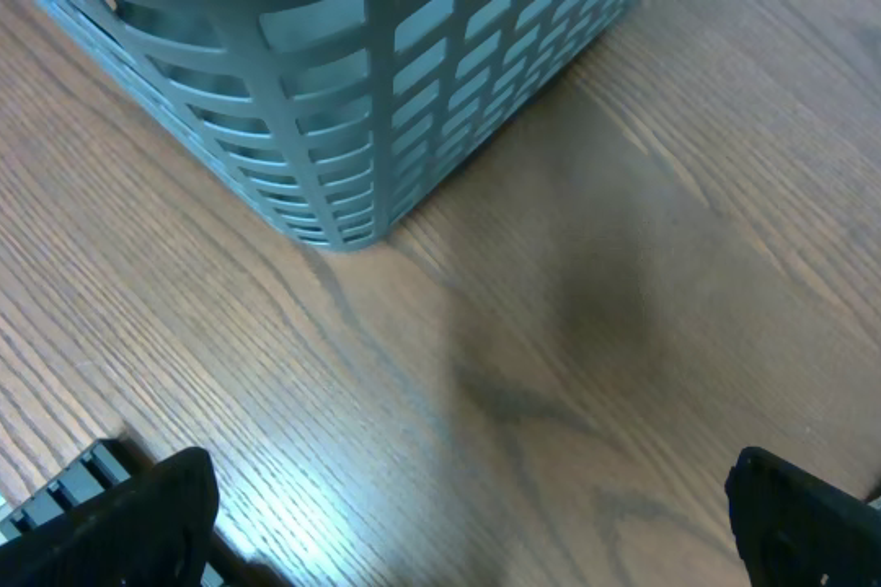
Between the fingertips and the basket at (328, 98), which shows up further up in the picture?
the basket at (328, 98)

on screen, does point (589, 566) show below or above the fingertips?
below

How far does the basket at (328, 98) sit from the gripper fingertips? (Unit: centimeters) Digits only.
11.8

